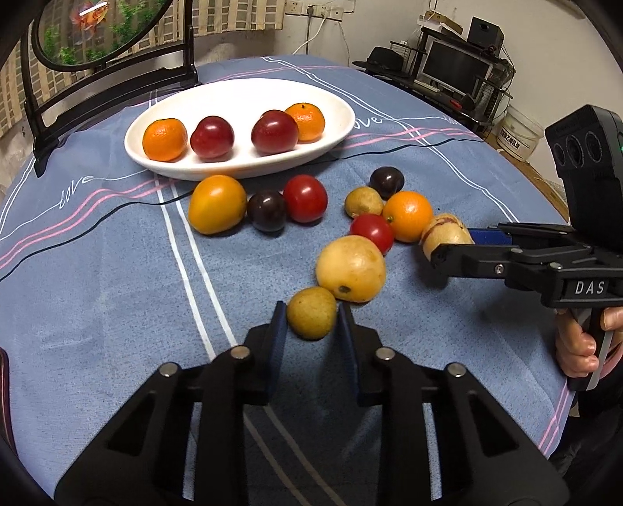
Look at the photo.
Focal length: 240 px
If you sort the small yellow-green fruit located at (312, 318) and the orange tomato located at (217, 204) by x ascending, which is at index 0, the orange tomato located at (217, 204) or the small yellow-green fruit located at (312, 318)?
the orange tomato
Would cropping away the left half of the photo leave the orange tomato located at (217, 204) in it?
no
